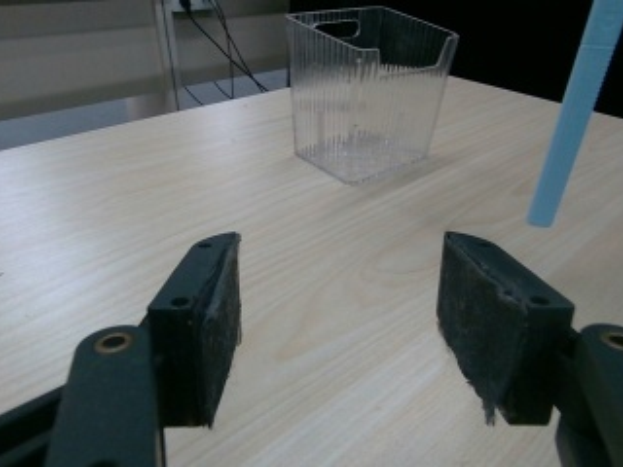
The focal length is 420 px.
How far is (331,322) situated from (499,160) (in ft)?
0.85

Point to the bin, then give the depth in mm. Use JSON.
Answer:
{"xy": [366, 92], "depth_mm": 297}

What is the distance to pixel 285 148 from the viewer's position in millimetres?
401

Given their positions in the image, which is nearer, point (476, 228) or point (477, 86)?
point (476, 228)

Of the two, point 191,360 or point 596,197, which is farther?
point 596,197

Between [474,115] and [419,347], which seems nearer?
[419,347]

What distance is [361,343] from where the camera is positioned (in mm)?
210

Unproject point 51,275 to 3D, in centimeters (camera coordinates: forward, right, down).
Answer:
(24.4, -15.2, 2.4)

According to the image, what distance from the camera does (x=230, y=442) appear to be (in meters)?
0.17

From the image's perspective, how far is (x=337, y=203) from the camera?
320mm

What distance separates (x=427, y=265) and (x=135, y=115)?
200.4cm

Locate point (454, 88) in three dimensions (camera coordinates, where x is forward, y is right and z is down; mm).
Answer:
(578, 196, -199)

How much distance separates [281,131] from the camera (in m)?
0.44

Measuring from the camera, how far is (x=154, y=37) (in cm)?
148.6

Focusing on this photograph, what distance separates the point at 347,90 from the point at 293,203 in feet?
0.30

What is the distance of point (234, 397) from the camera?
0.18 meters

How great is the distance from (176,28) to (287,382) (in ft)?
5.29

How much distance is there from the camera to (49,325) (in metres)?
0.21
